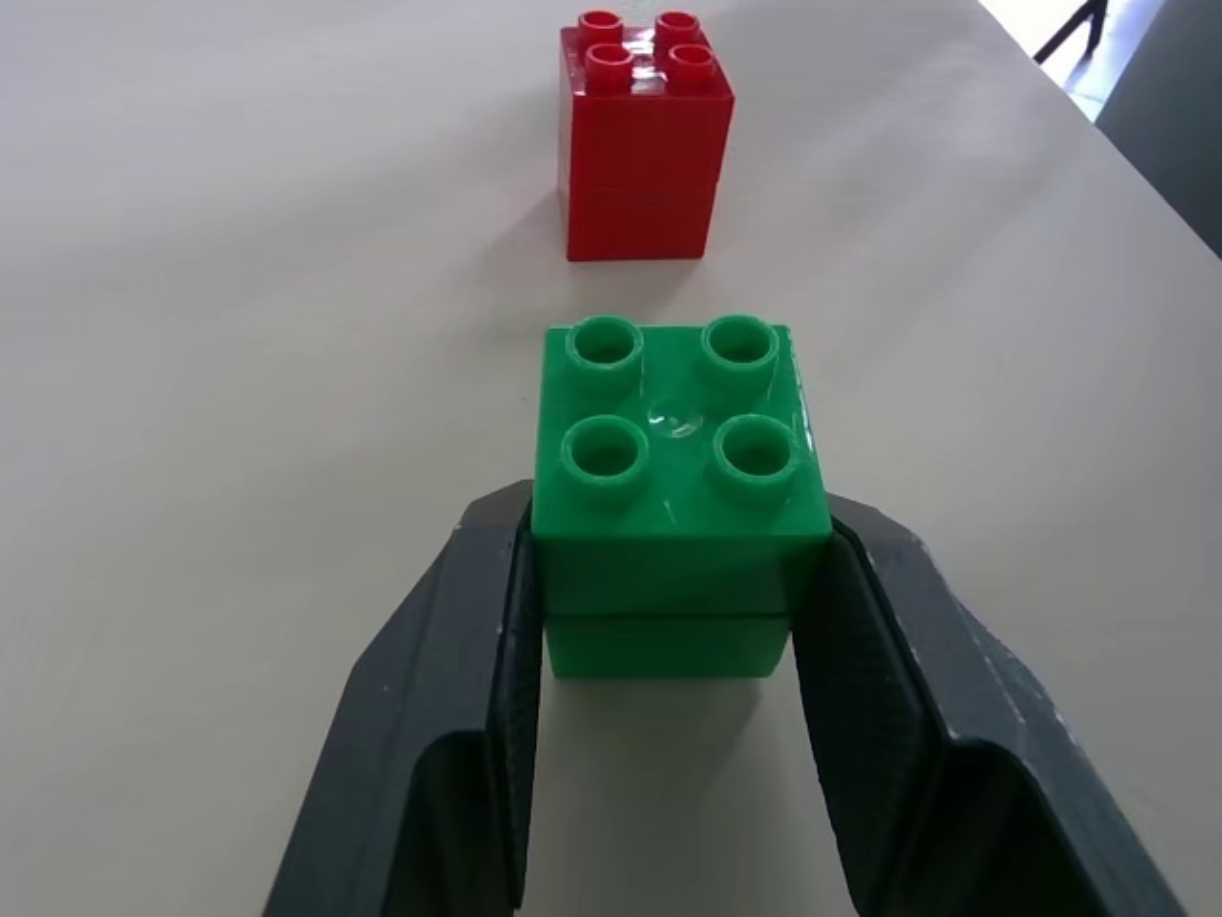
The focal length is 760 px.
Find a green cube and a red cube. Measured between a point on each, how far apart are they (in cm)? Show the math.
Green cube: pixel (673, 490), depth ≈ 7.7 cm
Red cube: pixel (646, 138), depth ≈ 14.2 cm
Gap in the image plane ≈ 6.4 cm
Depth gap = 14.2 − 7.7 = 6.5 cm
Distance = √(gap in the image plane² + depth gap²) = √(6.4² + 6.5²) = 9.1 cm
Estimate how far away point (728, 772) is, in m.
0.09
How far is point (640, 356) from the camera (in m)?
0.08
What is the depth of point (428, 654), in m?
0.06
